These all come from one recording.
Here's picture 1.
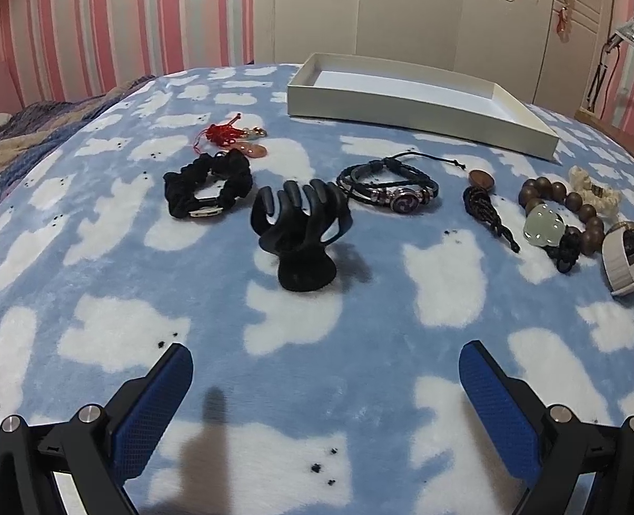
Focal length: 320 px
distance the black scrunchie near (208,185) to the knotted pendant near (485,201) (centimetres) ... 20.3
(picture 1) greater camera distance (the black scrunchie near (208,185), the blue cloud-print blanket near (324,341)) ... black scrunchie
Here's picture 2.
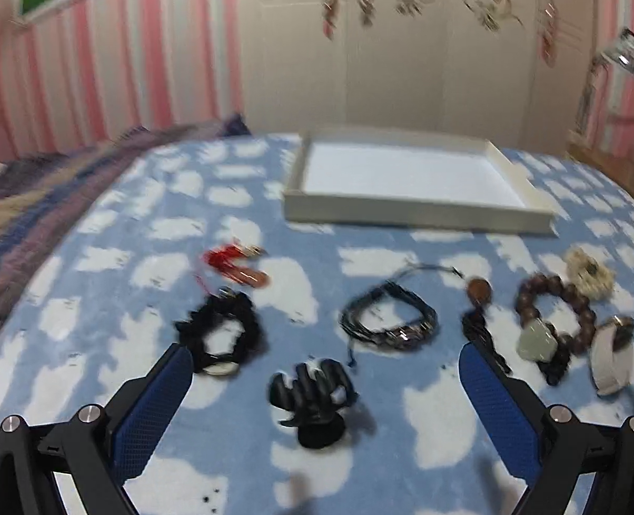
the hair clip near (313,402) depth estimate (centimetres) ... 15.3
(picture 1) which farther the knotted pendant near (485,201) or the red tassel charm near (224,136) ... red tassel charm
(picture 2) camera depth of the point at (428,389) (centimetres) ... 19.8
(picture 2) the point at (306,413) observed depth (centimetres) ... 15.1
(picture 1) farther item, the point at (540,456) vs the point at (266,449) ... point at (266,449)
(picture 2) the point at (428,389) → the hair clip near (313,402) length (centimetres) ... 9.1
